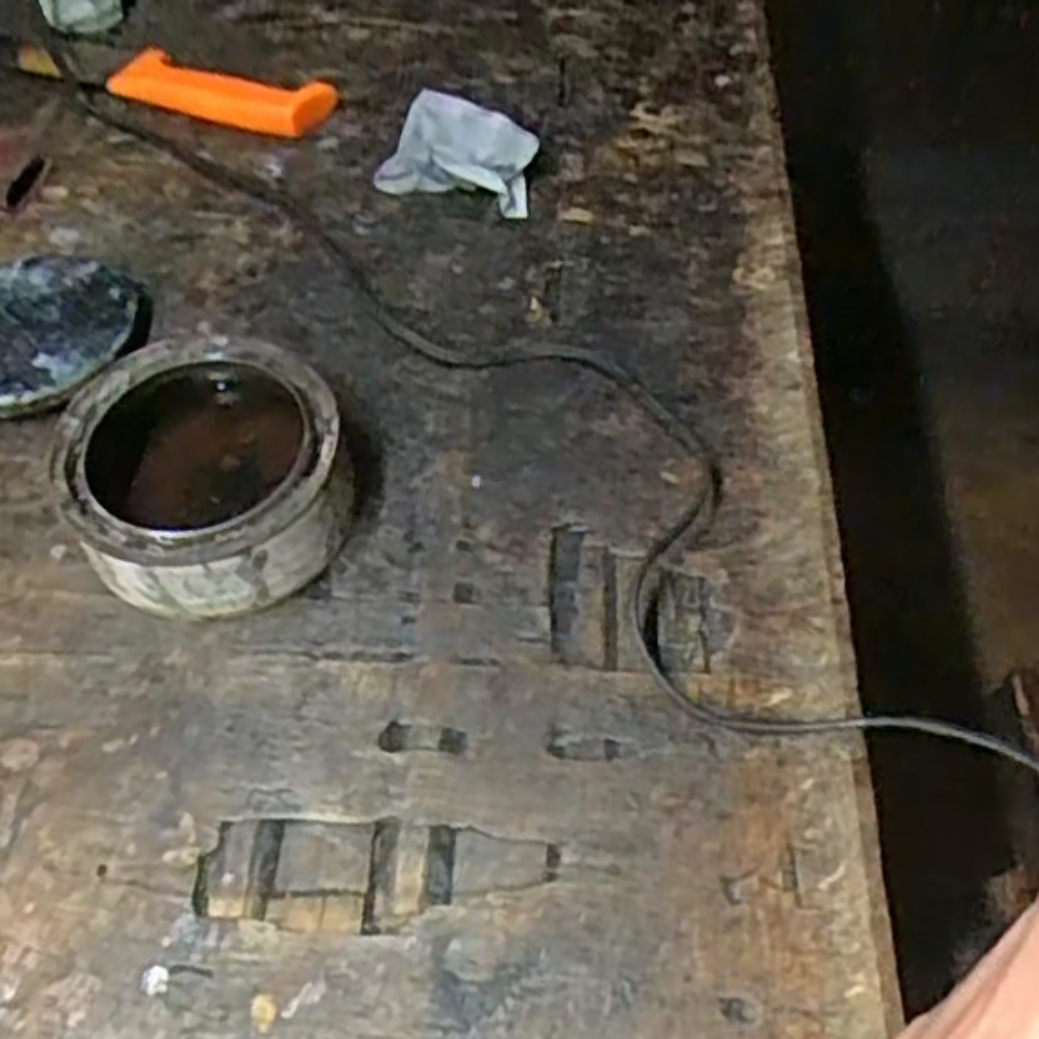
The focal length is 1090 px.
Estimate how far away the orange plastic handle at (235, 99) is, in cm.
56.8
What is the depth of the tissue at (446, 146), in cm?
54.1
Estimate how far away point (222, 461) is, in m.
0.39
